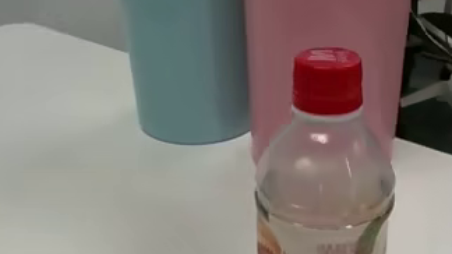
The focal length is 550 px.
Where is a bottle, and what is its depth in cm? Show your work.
Location: (324, 250)
Endpoints: (257, 242), (385, 242)
Size in the image = 385 - 257 = 128 px
Actual size ≈ 6.3 cm
Distance from the camera = focal length * actual size / size in the image = 550 * 6.3 / 128 = 27.1 cm
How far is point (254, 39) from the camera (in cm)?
50.6
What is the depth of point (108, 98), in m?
0.742
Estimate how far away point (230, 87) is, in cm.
60.2
